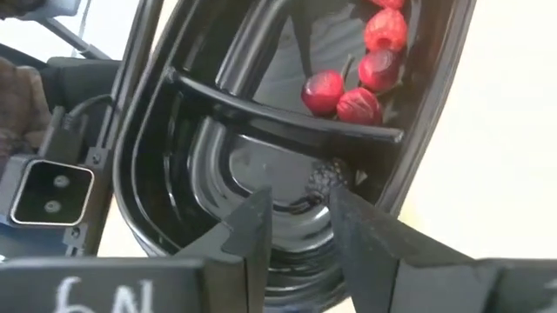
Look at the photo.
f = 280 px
Centering the claw on the red cherry at (378, 69) means moving it 4.5 cm right and 4.7 cm up.
Along where the gripper points, the separation between its tips and the red cherry at (378, 69) is 6.9 cm.
For alignment with the red raspberry at (385, 33), the direction of travel is right.
The forward distance from the fingertips along the gripper's axis to the red raspberry at (385, 33) is 7.7 cm.
According to the wrist camera, the red raspberry at (385, 33) sits relative to the claw's center line at 6.6 cm up.
